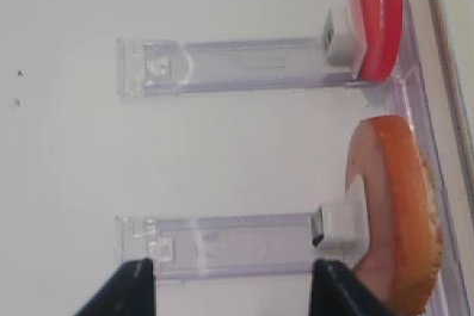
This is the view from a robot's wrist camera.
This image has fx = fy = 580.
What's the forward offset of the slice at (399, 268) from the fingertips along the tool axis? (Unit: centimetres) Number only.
9.7
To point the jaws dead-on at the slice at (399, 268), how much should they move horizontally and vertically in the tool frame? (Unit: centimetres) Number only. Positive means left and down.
(-6.8, 6.0)
